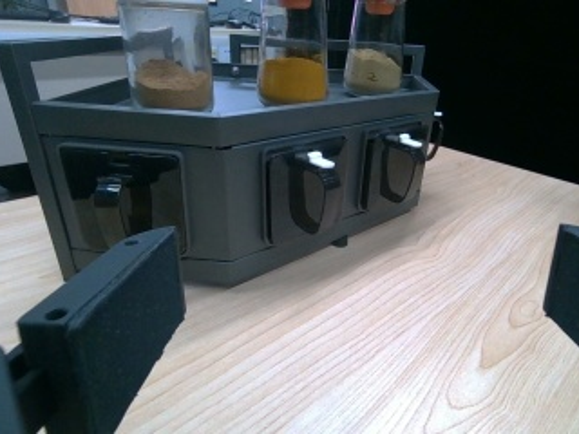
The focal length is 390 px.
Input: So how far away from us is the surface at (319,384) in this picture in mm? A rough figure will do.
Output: 270 mm
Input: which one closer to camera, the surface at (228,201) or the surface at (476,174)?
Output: the surface at (228,201)
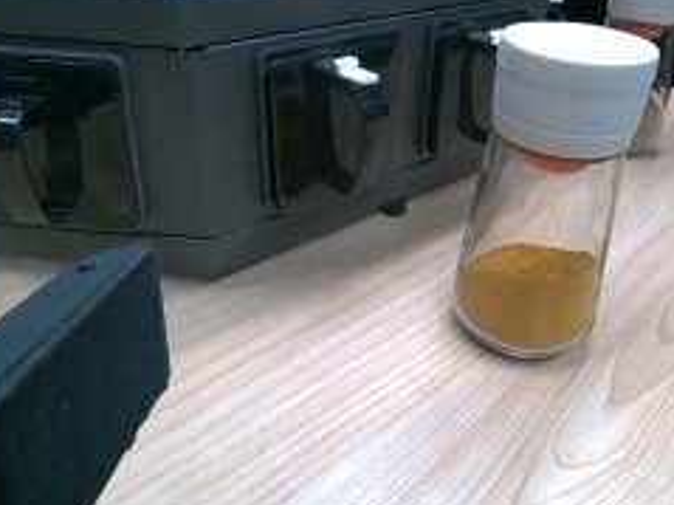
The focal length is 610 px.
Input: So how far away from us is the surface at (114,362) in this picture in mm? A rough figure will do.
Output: 85 mm
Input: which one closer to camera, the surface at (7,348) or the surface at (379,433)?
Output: the surface at (7,348)
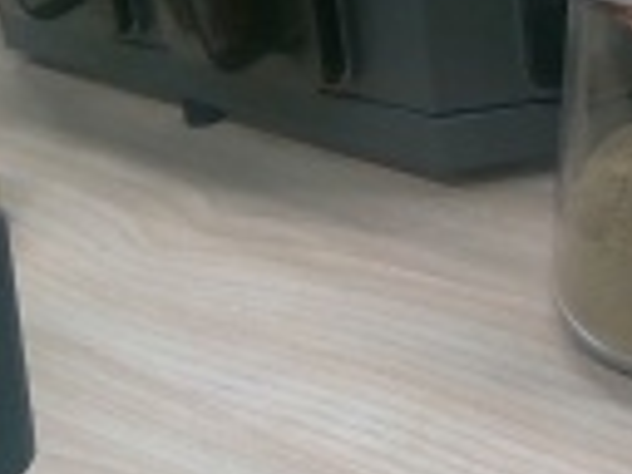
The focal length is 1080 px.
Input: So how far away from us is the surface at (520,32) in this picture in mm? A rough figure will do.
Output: 351 mm
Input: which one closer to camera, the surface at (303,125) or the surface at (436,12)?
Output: the surface at (436,12)
